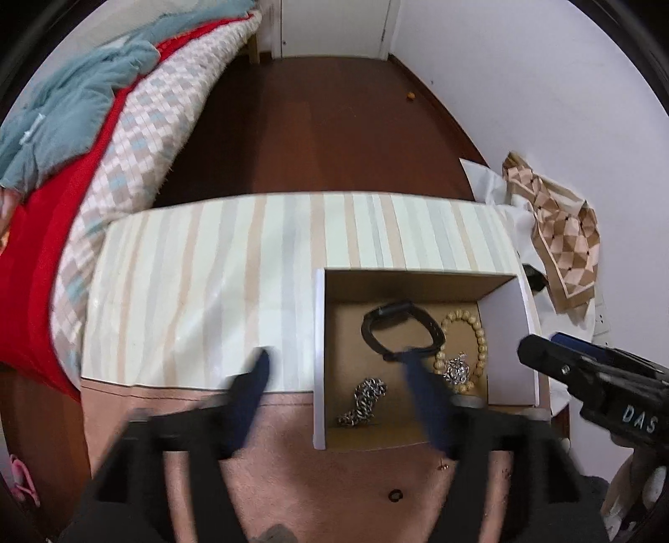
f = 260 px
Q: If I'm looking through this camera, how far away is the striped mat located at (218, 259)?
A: 9.6 inches
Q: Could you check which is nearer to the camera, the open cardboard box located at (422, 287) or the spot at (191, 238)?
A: the open cardboard box located at (422, 287)
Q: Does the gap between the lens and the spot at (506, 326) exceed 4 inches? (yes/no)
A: yes
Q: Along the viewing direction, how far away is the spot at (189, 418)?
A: 2.6 inches
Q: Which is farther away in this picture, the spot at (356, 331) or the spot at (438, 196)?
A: the spot at (438, 196)
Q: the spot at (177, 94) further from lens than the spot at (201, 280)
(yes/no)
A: yes
